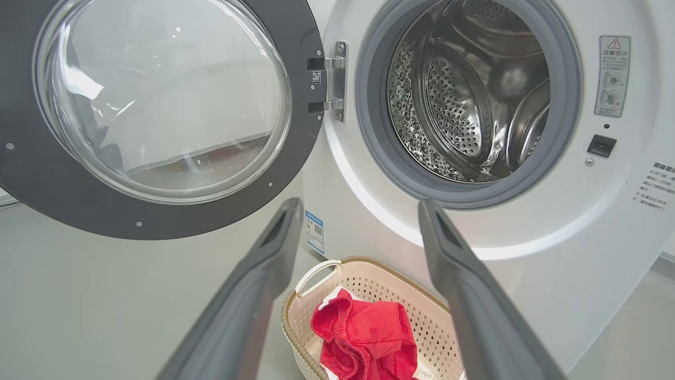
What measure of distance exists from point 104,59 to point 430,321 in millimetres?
552

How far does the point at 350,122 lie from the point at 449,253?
1.476ft

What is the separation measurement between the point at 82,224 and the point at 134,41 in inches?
8.85

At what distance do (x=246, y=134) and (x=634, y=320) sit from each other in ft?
2.866

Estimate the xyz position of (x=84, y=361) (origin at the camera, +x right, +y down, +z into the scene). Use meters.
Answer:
(-0.424, 0.287, 0.498)

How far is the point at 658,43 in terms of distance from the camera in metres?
0.217

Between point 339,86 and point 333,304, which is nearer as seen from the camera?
point 333,304

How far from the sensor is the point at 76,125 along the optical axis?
292 mm

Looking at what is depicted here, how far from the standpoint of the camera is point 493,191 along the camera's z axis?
0.374 meters

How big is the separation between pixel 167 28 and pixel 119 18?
42 millimetres

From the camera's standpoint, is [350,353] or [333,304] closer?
[350,353]

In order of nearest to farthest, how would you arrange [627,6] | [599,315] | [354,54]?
[627,6] → [599,315] → [354,54]

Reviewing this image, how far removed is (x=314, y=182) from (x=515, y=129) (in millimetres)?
449

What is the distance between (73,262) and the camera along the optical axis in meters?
0.686

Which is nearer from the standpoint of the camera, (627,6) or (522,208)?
(627,6)

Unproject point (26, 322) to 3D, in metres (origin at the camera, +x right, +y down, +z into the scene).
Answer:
(-0.582, 0.248, 0.549)

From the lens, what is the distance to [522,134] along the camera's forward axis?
0.613 metres

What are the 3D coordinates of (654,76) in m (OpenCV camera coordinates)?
(0.272, -0.097, 0.229)

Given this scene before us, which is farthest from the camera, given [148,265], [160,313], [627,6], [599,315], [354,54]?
[148,265]

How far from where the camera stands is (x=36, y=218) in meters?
0.818

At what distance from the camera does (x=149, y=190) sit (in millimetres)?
324

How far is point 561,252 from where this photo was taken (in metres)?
0.329

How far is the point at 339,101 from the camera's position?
0.495 meters
